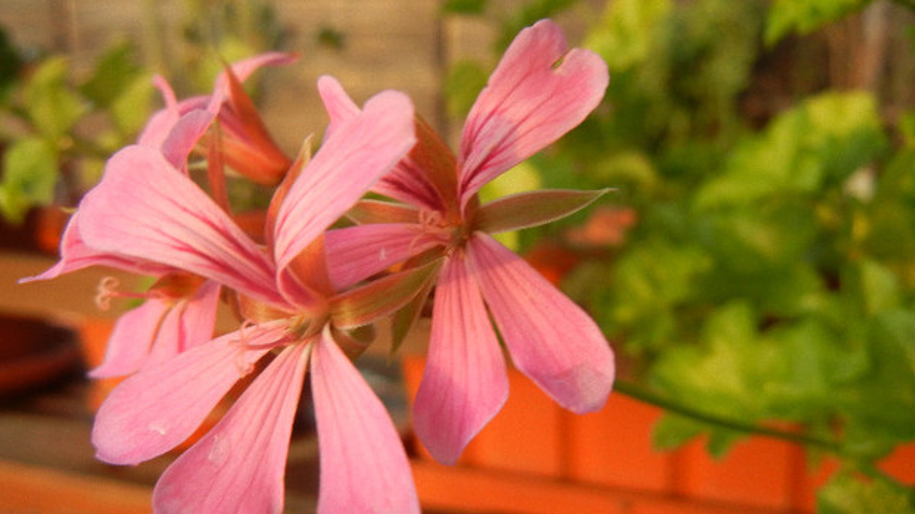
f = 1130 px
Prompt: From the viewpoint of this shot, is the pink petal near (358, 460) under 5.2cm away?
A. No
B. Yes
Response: A. No

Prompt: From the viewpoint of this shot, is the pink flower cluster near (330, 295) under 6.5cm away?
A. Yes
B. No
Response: B. No

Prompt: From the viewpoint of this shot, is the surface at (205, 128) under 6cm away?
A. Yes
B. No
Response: B. No

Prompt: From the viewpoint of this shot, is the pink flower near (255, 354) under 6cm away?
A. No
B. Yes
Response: A. No

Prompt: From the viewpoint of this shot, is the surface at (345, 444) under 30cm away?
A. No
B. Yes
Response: B. Yes

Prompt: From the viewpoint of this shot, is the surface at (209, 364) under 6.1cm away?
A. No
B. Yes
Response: A. No

